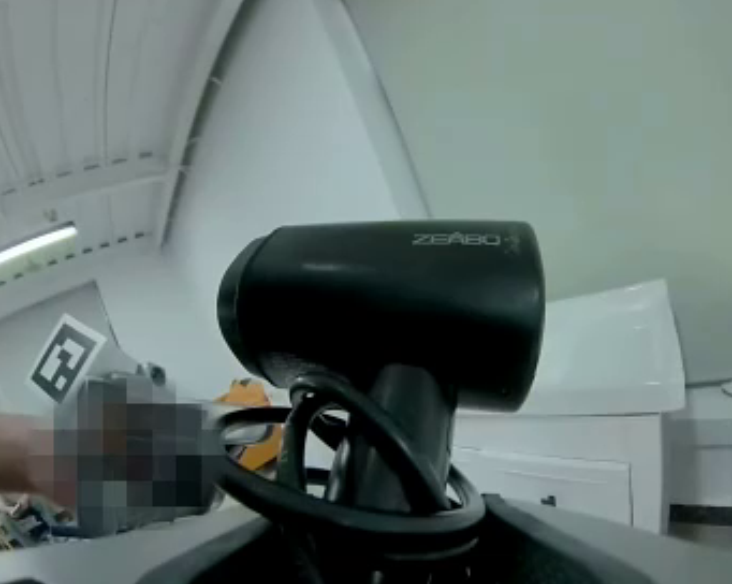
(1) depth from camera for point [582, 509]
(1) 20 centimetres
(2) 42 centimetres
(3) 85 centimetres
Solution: 2
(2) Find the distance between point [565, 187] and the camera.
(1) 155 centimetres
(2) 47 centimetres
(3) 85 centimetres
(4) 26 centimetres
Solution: 3
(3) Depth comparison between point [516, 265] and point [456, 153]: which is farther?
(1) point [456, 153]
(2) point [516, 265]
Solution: 1
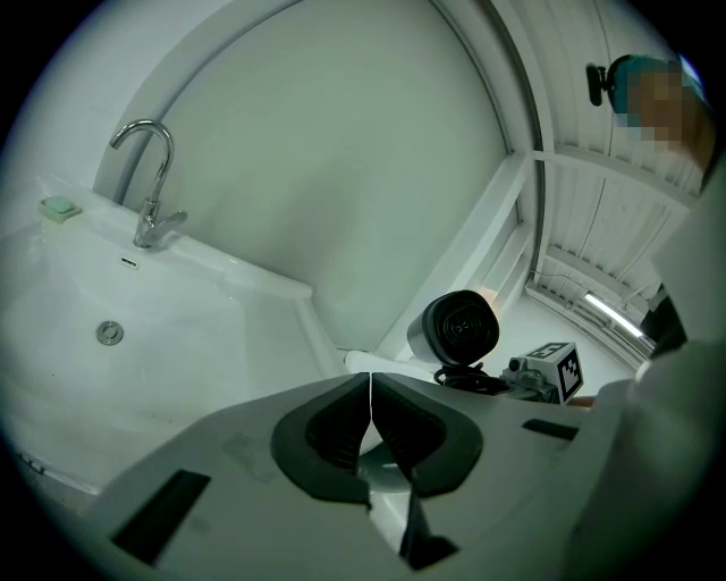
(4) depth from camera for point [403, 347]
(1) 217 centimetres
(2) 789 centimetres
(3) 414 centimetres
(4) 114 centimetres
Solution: 4
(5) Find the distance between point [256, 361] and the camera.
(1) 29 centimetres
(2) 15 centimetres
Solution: 1
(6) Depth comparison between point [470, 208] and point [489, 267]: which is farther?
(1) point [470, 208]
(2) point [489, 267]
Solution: 2
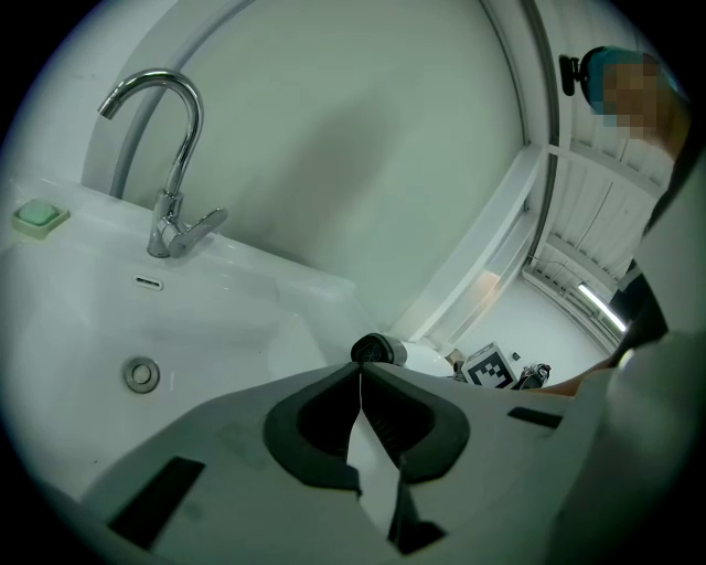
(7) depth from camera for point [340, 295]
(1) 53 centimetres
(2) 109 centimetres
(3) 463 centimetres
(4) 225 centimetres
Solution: 1
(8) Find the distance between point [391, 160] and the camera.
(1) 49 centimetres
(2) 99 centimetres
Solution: 1
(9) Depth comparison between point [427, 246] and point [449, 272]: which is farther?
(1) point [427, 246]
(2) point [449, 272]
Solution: 2
